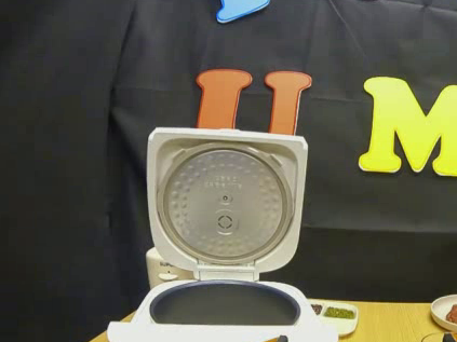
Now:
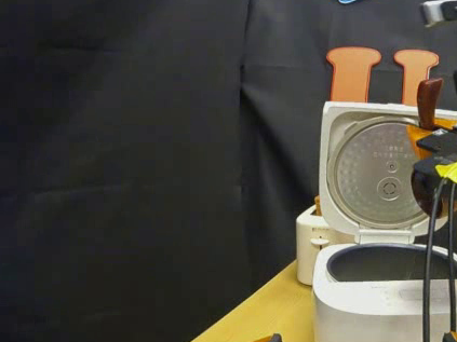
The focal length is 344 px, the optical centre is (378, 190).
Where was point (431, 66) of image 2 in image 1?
[303, 88]
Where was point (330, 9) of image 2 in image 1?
[207, 28]
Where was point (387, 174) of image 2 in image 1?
[221, 206]
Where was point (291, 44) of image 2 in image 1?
[164, 66]
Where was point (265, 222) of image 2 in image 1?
[134, 253]
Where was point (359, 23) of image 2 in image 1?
[235, 43]
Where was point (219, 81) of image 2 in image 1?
[90, 104]
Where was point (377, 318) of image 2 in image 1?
out of view
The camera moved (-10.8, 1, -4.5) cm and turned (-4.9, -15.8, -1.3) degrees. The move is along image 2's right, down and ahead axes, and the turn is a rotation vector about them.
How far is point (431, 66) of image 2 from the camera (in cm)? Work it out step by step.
Same point in image 1: (303, 88)
Lens distortion: too large to triangulate
Depth ≈ 91.6 cm
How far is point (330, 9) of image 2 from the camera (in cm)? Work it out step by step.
Same point in image 1: (207, 28)
Lens distortion: too large to triangulate
Depth ≈ 91.4 cm
